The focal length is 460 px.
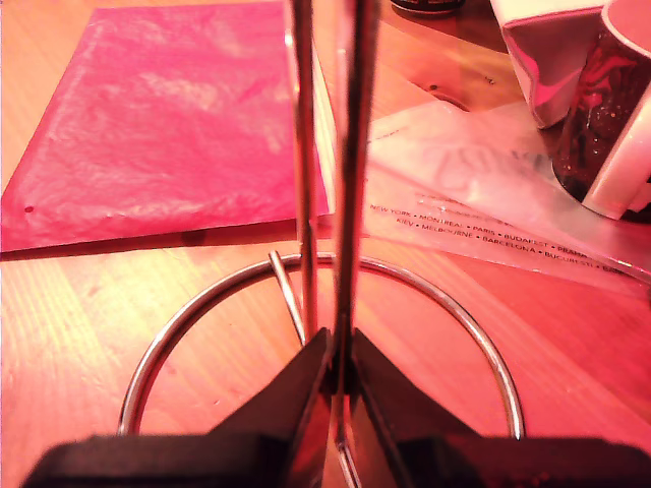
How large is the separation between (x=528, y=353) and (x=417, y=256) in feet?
0.195

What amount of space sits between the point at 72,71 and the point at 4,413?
0.744 feet

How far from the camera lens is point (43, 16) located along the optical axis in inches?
14.11

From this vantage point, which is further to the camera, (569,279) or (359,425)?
(569,279)

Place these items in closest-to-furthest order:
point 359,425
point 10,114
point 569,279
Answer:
point 359,425 < point 569,279 < point 10,114

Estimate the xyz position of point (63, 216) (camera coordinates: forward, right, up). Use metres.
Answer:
(0.213, -0.124, 0.014)

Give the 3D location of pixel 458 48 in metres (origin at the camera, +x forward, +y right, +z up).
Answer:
(0.337, 0.092, 0.144)

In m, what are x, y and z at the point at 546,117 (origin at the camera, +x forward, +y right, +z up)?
(0.268, 0.124, 0.075)

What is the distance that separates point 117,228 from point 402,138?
15.1 cm

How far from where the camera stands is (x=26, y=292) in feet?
0.621

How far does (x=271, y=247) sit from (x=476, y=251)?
9.3 cm

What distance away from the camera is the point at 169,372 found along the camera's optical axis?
16.8cm

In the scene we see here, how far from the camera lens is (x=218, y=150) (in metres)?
0.245

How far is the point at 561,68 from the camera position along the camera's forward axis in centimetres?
25.2

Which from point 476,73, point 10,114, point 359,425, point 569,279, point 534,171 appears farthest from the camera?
point 476,73

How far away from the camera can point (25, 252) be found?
0.203 meters

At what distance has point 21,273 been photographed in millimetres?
195

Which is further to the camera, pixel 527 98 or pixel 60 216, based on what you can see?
pixel 527 98

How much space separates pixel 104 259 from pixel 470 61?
26.7 centimetres

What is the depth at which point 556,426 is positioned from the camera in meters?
0.158

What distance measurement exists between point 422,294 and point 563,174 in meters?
0.107

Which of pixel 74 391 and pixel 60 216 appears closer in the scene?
pixel 74 391

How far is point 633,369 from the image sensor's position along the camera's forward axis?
0.565 feet
